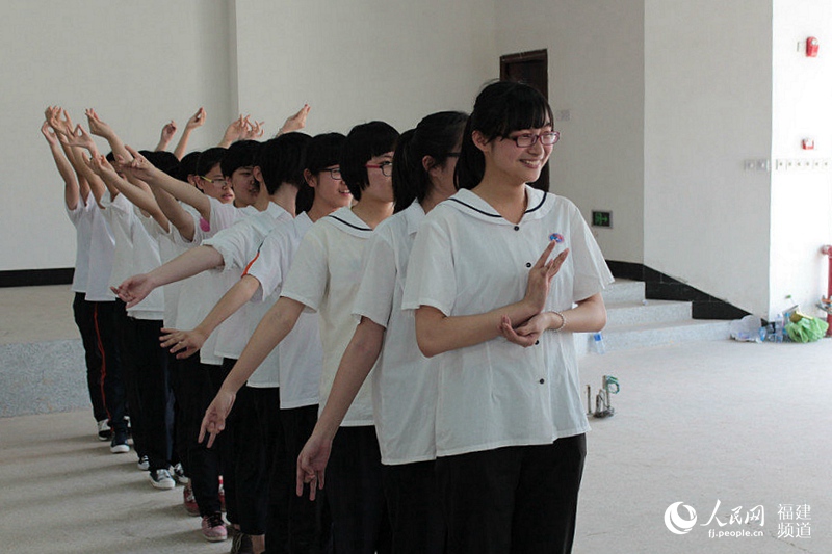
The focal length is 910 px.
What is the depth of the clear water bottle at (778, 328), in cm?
800.0
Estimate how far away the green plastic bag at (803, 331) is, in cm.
781.6
